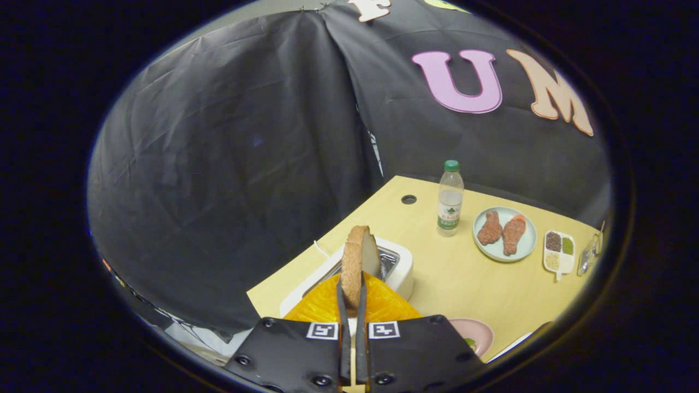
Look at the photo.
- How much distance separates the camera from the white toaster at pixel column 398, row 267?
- I'd say 22.8 cm.
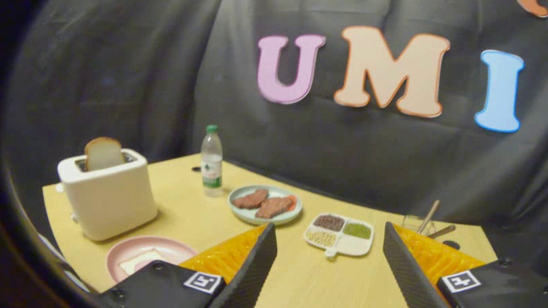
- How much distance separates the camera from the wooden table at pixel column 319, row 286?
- I'd say 35.6 cm.
